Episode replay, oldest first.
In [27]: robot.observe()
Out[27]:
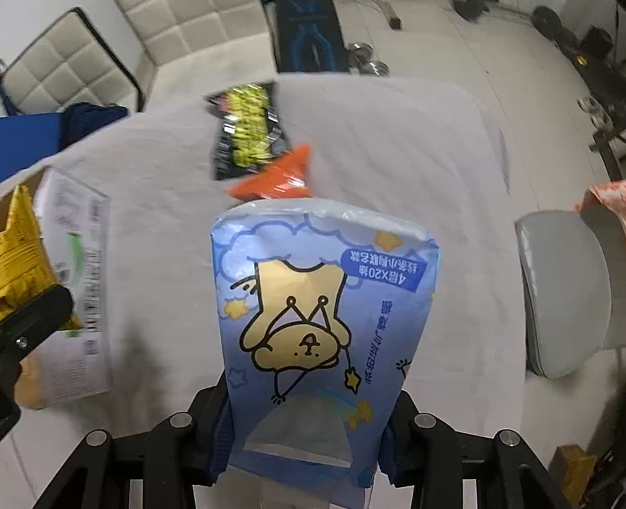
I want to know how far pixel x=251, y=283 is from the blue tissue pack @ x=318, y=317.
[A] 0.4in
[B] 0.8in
B
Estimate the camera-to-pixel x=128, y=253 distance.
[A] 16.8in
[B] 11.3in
B
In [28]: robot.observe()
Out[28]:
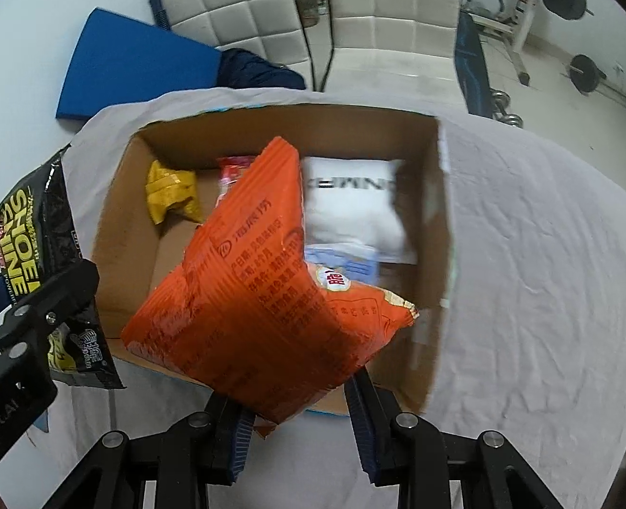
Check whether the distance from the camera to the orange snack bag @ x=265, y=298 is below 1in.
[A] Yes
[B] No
B
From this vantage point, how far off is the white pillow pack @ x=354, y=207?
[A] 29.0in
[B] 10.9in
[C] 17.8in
B
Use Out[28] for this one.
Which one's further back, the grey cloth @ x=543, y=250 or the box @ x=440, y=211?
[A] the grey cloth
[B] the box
A
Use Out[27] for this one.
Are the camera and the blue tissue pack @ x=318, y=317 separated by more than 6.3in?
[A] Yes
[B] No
B
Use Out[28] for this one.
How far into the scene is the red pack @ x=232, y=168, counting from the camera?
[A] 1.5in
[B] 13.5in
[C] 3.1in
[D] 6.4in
B
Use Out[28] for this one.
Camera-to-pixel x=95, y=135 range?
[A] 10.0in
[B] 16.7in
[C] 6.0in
B
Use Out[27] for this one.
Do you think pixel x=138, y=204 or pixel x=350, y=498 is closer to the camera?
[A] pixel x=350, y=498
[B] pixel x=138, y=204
A
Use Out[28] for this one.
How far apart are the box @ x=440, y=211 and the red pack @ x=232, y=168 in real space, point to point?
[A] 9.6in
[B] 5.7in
A
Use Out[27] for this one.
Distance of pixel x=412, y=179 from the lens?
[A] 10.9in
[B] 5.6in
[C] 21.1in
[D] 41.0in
A
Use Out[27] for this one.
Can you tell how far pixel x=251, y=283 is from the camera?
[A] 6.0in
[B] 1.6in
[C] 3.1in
C
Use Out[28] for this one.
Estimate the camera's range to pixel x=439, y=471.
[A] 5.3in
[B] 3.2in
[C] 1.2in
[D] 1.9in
D
